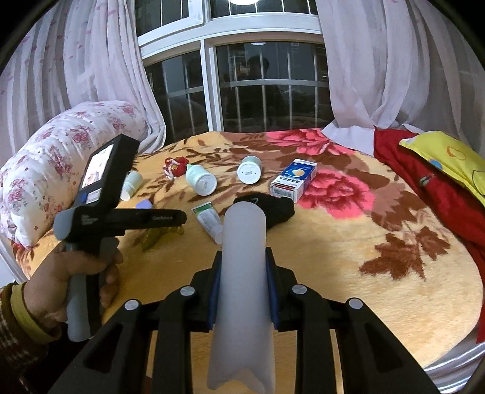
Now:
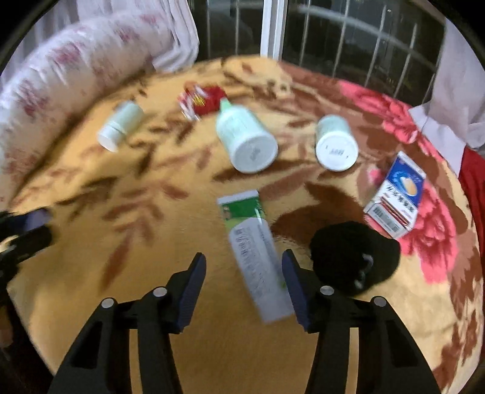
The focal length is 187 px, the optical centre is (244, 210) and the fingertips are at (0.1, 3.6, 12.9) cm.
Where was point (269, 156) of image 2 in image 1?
[213, 185]
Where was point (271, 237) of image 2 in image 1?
[217, 214]
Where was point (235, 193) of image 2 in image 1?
[199, 205]
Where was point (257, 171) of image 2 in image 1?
[209, 194]
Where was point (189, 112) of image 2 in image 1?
[170, 175]
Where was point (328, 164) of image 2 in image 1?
[246, 181]
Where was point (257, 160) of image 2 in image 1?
[207, 187]
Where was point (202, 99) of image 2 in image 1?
[176, 166]
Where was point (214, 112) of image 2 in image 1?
[184, 173]
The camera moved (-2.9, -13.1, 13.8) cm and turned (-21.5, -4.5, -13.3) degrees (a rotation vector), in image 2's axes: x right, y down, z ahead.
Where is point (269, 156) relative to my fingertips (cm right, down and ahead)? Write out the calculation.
Match in image 1: (213, 185)
Lens distortion: small
With the camera's turn undone = (213, 185) rotated by (21.5, 4.5, 13.3) degrees = (241, 101)
Shift in y = 101 − 156 = -55 px
Pixels from centre = 101 − 210 = -109 px
Depth = (focal length × move down − pixels from centre × move ahead) ÷ shift = (187 × (-13.1) − (-109) × 13.8) ÷ (-55) = (-2449.7 − (-1504.2)) ÷ (-55) = -945.5 ÷ (-55) = 17.2 cm
Right of the camera = (x − centre x) × depth ÷ focal length = (269 − 244) × 17.2 ÷ 187 = 2.3 cm
Down from the camera = (y − centre y) × depth ÷ focal length = (156 − 210) × 17.2 ÷ 187 = -5.0 cm
Offset = (right, down, depth) − fingertips = (2.3, -5.0, 17.2) − (0.1, 3.6, 12.9) = (2.2, -8.6, 4.3) cm
Between the fingers? no
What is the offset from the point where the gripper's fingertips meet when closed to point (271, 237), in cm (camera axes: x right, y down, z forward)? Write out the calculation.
Match in image 1: (217, 214)
Lens distortion: small
With the camera's turn undone = (217, 214) rotated by (21.5, 4.5, 13.3) degrees = (239, 137)
Shift in y = 137 − 237 = -100 px
Pixels from centre = 137 − 210 = -73 px
Depth = (focal length × move down − pixels from centre × move ahead) ÷ shift = (187 × (-13.1) − (-73) × 13.8) ÷ (-100) = (-2449.7 − (-1007.4)) ÷ (-100) = -1442.3 ÷ (-100) = 14.4 cm
Right of the camera = (x − centre x) × depth ÷ focal length = (271 − 244) × 14.4 ÷ 187 = 2.1 cm
Down from the camera = (y − centre y) × depth ÷ focal length = (237 − 210) × 14.4 ÷ 187 = 2.1 cm
Offset = (right, down, depth) − fingertips = (2.1, 2.1, 14.4) − (0.1, 3.6, 12.9) = (2.0, -1.5, 1.5) cm
Between the fingers? no
